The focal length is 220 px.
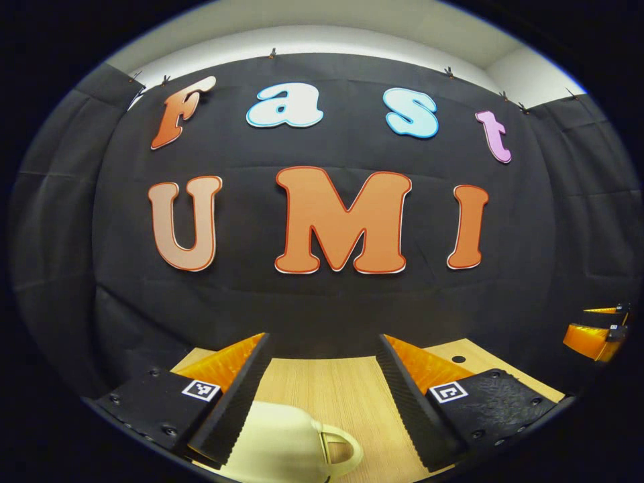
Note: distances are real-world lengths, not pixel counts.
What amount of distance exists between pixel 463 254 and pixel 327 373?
2.143 feet

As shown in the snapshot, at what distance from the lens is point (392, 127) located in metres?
0.549

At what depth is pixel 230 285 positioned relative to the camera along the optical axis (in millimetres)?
594

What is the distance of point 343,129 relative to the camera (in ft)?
1.782

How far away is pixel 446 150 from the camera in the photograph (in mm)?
565

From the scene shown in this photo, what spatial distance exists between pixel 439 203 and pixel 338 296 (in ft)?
1.469

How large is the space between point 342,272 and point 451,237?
0.375 meters

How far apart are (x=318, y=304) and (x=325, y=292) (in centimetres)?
5.0

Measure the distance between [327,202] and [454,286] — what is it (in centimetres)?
53.7

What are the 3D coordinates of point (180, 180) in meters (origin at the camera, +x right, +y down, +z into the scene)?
(-0.442, -0.219, 0.541)

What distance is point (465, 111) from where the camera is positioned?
1.832 ft

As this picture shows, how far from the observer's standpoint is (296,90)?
528mm

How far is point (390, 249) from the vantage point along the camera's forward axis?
22.86 inches

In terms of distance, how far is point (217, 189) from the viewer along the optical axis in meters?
0.552

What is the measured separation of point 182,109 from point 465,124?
42.19 inches

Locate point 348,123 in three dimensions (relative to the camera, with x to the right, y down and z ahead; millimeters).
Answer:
(76, -395, 542)

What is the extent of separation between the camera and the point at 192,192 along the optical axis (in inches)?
21.65

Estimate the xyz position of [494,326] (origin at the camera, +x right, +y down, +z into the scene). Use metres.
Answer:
(0.781, 0.434, 0.665)
